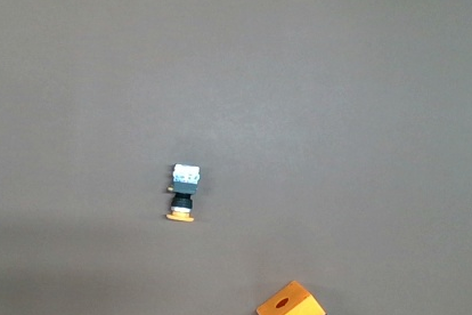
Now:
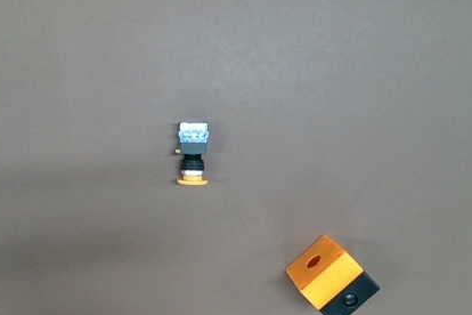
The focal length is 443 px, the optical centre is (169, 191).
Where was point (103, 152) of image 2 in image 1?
[102, 183]
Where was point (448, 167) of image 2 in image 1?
[405, 230]
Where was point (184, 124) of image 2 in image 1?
[178, 166]
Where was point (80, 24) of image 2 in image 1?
[98, 69]
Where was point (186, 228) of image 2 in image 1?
[169, 261]
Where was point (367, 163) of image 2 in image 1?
[335, 219]
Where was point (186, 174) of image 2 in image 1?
[175, 210]
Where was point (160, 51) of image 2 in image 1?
[164, 101]
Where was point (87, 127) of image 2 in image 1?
[91, 159]
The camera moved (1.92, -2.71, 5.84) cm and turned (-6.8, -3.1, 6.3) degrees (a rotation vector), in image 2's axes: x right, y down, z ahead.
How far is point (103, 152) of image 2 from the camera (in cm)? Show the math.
Same point in image 1: (102, 183)
Lens distortion: small
With the camera's turn undone = (102, 183) rotated by (6.8, 3.1, -6.3) degrees = (123, 137)
Shift in x = 123 - 103 = 20 px
Pixels from centre = 123 - 169 = -46 px
Depth = (focal length × move right - pixels from centre × move ahead) / shift = (443 × 1.92 - (-46) × 5.84) / 20 = (850.56 - (-268.64)) / 20 = 1119.2 / 20 = 56.0 cm
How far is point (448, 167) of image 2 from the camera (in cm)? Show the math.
Same point in image 1: (405, 230)
Lens distortion: small
With the camera's turn undone = (405, 230) rotated by (6.8, 3.1, -6.3) degrees = (437, 150)
Shift in y = 150 - 167 = -17 px
Pixels from centre = 150 - 191 = -41 px
Depth = (focal length × move down - pixels from centre × move ahead) / shift = (443 × (-2.71) - (-41) × 5.84) / (-17) = (-1200.53 - (-239.44)) / (-17) = -961.09 / (-17) = 56.5 cm
